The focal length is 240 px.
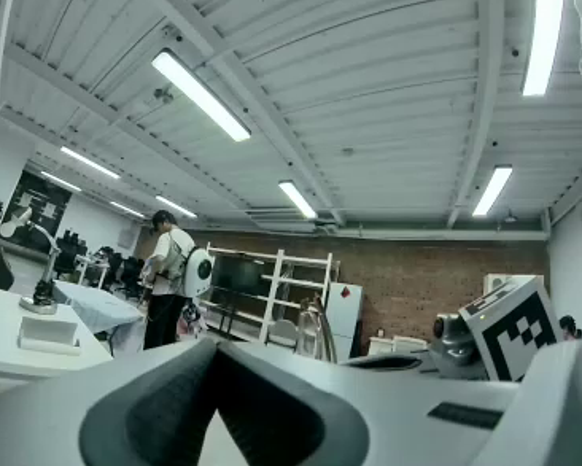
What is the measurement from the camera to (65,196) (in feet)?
11.841

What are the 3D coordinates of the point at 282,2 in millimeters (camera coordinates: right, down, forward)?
(63, -1586, 1294)

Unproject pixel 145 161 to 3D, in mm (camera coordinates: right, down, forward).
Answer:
(-2581, -1325, 3671)

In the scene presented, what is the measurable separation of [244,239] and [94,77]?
14.748 ft

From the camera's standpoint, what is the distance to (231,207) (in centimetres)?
512.6

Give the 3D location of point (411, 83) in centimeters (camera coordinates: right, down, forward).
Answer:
(111.3, -124.1, 190.0)

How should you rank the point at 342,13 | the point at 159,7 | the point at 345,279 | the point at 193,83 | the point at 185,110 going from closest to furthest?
the point at 159,7 < the point at 342,13 < the point at 193,83 < the point at 185,110 < the point at 345,279

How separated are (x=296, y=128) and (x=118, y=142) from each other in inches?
114.66

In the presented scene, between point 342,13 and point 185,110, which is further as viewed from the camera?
point 185,110

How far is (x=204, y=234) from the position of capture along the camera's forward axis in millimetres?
5857

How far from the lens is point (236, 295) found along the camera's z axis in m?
4.847

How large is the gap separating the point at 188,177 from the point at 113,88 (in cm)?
224.9

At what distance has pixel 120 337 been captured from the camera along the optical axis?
5.281ft

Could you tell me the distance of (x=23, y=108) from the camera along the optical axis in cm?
199.8

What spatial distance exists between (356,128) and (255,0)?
1.644 meters

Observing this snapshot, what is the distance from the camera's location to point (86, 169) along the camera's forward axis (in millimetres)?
3605

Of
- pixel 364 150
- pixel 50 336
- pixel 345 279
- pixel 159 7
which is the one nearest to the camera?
pixel 50 336

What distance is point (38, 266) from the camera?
3.362 metres

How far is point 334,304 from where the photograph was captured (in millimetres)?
4158

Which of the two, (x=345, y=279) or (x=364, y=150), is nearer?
(x=364, y=150)

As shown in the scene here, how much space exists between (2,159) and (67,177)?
1460 millimetres

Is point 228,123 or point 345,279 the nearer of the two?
point 228,123

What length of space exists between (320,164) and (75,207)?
4999 mm
